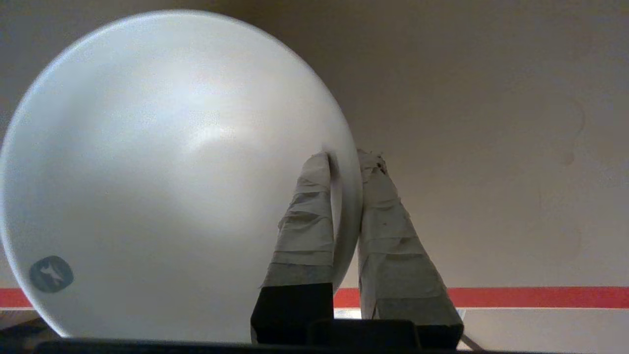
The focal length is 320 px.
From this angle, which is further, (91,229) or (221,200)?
(221,200)

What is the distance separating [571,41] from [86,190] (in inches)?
9.65

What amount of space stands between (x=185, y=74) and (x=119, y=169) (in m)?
0.052

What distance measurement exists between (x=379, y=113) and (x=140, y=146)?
11.5 centimetres

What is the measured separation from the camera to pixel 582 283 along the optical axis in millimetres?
147

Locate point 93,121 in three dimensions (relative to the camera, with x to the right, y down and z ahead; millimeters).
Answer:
(-89, -22, 125)

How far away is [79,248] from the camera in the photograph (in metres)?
0.125

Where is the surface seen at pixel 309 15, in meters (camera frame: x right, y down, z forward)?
(-0.003, -0.088, 0.170)

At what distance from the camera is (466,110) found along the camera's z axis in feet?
0.529

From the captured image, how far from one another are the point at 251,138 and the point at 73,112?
7.0cm

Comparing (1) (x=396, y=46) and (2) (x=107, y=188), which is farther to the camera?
(1) (x=396, y=46)

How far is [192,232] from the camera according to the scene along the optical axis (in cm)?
15.5

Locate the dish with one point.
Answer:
(167, 167)

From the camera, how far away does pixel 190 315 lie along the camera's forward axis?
0.138 meters

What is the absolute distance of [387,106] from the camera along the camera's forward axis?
0.163 m

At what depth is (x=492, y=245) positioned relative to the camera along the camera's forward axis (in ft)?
0.496

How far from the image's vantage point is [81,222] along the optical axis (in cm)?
12.8

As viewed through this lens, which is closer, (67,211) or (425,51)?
(67,211)
